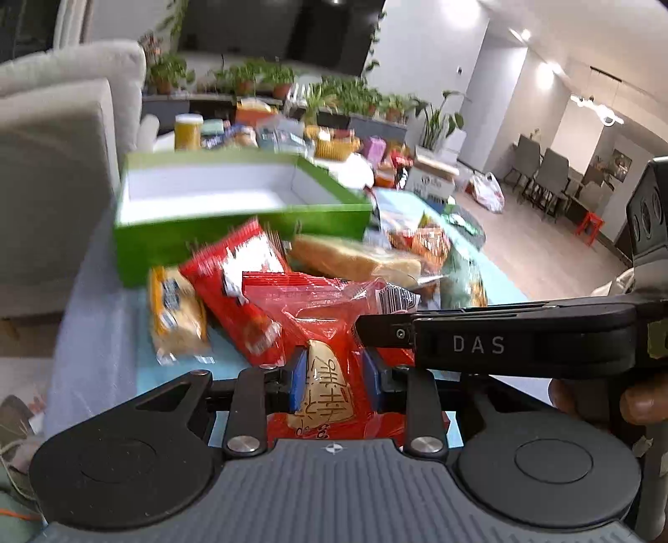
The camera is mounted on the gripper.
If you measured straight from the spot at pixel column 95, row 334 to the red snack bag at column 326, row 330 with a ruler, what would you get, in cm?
19.6 cm
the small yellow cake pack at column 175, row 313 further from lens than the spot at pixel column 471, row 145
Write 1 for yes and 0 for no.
0
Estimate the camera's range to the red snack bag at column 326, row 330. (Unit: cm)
16.2 cm
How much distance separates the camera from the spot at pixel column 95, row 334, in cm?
19.9 cm
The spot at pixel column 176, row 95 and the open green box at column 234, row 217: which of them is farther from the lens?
the spot at pixel column 176, row 95
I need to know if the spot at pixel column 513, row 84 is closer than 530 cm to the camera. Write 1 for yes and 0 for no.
1
